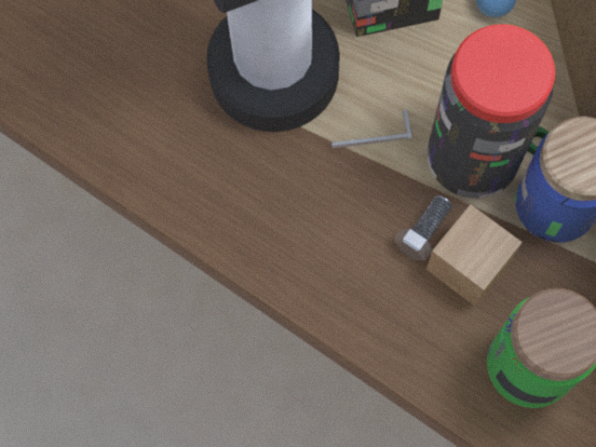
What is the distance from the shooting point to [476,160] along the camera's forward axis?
77.1cm

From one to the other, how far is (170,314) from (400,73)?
2.345 feet

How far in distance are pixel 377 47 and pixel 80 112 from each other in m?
0.24

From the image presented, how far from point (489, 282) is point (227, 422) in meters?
0.75

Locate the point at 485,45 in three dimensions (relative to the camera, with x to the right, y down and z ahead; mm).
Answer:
(121, -115, 719)

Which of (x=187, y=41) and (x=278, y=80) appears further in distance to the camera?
(x=187, y=41)

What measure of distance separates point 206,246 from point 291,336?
67.1cm

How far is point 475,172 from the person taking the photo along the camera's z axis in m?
0.79

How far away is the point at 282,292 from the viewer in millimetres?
824

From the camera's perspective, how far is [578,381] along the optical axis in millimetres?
712

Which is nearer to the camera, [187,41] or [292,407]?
[187,41]

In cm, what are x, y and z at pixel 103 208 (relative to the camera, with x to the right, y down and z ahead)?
(-27.1, -2.1, 155.4)

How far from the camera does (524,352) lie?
0.70 m

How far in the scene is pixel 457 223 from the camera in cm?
79.2

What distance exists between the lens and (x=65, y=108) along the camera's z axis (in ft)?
2.87

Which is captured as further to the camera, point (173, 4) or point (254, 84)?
point (173, 4)

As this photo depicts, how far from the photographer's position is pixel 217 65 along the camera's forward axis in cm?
84.6
